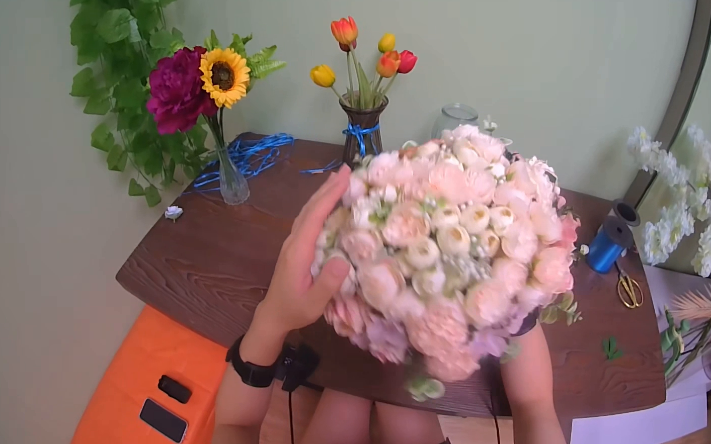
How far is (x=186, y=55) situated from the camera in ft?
1.299

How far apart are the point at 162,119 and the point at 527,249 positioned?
0.528 meters

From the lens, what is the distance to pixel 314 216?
0.252 m

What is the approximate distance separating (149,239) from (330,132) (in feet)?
1.912

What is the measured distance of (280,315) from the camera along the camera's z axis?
26.3cm

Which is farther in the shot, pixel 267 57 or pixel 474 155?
pixel 267 57

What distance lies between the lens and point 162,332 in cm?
75.9

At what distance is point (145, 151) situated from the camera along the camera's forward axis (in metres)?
0.702

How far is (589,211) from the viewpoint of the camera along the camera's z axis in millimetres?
643

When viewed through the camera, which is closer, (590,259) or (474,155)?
(474,155)

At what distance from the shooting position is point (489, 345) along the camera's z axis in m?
0.231

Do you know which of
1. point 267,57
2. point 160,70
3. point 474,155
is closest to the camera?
point 474,155

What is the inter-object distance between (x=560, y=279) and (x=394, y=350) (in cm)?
15.4

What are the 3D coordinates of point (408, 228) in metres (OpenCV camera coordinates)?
(0.040, 0.005, 0.228)

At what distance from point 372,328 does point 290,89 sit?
83.4 centimetres

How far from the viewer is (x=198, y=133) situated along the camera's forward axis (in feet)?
2.624

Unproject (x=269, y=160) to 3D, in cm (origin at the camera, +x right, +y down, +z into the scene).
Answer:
(-22.9, -15.9, 78.6)

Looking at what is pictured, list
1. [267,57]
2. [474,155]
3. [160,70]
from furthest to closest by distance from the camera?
1. [267,57]
2. [160,70]
3. [474,155]

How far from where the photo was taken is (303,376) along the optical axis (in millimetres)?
323

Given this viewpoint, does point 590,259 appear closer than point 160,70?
No

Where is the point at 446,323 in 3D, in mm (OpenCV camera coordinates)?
(67, 77, 215)

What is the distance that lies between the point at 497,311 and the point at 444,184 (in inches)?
4.13

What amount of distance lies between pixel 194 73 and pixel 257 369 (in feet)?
1.396
